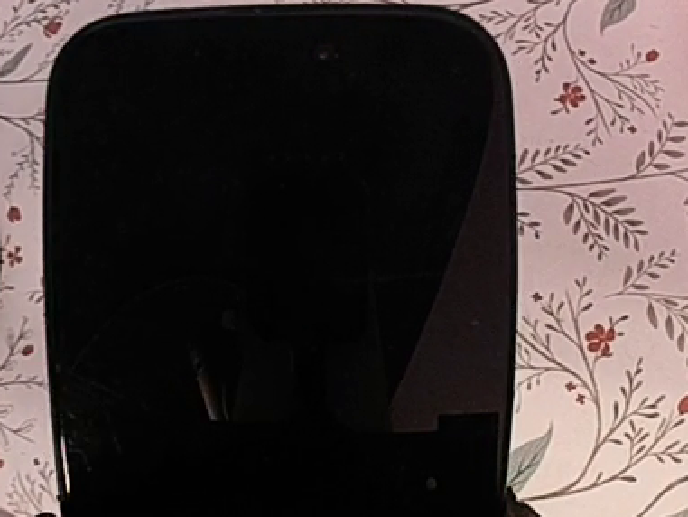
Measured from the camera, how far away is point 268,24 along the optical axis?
3.31 inches

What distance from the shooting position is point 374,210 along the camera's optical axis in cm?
8.6

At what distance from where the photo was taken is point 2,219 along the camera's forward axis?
31.7 cm

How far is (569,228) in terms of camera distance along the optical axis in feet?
0.839

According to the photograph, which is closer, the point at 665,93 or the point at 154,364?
the point at 154,364

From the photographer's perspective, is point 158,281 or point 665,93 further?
point 665,93

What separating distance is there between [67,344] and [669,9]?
317 mm

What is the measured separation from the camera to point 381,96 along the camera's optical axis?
0.280 ft

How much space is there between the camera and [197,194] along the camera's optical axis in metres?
0.085

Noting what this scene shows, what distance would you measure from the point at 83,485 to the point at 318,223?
0.177ft

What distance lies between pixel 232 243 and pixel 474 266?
3.4 centimetres

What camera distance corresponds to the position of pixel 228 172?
0.280ft

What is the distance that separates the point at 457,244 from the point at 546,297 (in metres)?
0.178

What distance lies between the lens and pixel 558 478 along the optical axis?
0.749 feet

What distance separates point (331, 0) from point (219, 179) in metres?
0.262

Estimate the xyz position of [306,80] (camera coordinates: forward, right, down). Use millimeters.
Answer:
(85, -5, -25)

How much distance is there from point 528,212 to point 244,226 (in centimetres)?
20.0

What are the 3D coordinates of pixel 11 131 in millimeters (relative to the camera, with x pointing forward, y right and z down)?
(336, -204, -78)

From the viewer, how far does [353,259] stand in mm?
86

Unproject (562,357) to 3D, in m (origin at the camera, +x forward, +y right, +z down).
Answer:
(0.242, 0.090, 0.041)

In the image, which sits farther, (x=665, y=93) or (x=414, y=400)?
(x=665, y=93)
